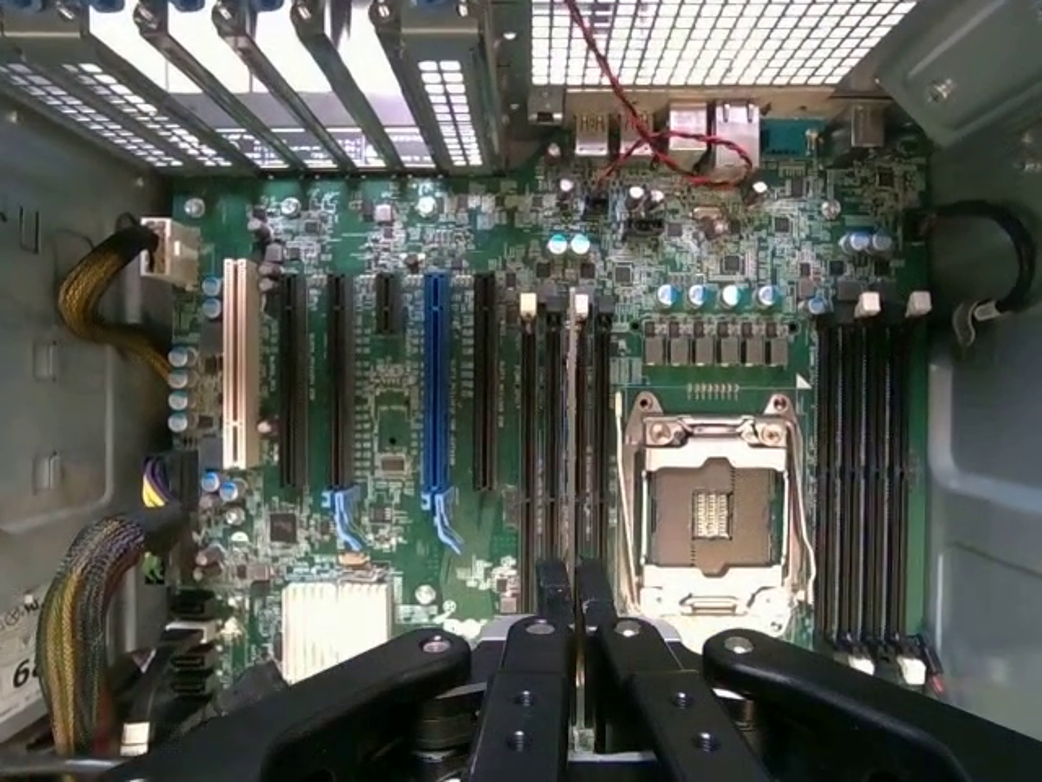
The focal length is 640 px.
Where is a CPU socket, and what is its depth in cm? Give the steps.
Position in the image: (712, 507)
Edges: (622, 521), (798, 521)
Size in the image = 798 − 622 = 176 px
True size ≈ 7.4 cm
Depth = focal length × true size ÷ size in the image = 640 × 7.4 ÷ 176 = 26.9 cm
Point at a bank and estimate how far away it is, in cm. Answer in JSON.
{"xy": [565, 409], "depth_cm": 26.6}
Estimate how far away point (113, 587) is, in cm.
19.7
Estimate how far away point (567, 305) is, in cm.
26.2
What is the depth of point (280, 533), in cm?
27.3
